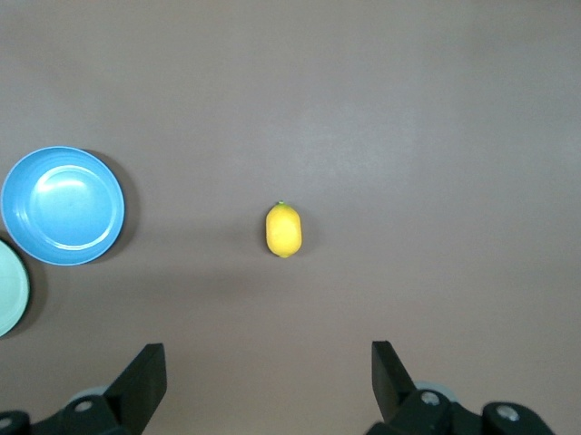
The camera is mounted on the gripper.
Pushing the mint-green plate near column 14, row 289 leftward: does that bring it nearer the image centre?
no

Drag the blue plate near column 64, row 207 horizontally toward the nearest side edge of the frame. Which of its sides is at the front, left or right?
left

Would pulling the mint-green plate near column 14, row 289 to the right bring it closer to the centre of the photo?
yes

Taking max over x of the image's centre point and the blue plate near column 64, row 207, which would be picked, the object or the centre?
the centre

